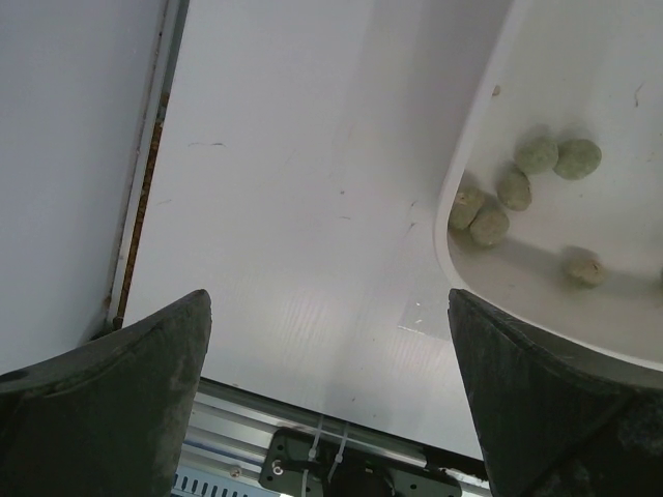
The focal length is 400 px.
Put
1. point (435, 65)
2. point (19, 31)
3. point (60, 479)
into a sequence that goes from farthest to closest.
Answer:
point (435, 65), point (19, 31), point (60, 479)

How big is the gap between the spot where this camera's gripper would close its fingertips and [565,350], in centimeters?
8.1

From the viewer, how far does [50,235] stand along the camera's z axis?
30.8cm

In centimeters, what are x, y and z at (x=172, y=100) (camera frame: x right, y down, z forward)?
(-13.4, -12.3, 33.2)

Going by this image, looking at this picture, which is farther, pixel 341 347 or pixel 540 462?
pixel 341 347

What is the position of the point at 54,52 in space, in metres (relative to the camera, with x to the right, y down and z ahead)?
(-0.180, -0.126, 0.256)

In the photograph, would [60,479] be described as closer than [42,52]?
Yes

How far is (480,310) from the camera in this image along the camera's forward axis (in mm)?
120

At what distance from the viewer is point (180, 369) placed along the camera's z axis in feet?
0.390

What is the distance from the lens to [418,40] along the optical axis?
1.019 feet

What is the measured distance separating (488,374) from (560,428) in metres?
0.035

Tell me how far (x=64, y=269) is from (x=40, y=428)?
333 mm

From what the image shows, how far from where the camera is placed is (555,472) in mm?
79

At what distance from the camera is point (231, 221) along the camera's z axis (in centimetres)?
35.4

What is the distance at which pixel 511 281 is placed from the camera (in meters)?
0.339

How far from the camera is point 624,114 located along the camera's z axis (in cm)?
31.5

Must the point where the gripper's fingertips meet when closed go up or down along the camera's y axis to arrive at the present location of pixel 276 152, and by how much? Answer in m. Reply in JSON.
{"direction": "up", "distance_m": 0.099}

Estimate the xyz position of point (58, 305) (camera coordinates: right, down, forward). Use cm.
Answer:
(-24.1, 4.9, 34.8)

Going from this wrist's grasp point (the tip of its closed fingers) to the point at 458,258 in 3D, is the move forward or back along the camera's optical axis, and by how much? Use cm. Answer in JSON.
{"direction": "forward", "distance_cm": 17.3}

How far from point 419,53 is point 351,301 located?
214 millimetres

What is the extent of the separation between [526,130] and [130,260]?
0.373m

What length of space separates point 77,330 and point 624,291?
1.671ft

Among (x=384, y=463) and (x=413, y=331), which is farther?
(x=384, y=463)

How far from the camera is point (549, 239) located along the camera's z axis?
342mm

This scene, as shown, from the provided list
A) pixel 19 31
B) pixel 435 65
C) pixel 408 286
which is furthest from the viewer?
pixel 408 286

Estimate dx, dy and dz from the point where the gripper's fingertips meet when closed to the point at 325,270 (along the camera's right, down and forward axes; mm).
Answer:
(-6, 1, 212)

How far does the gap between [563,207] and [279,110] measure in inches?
9.82
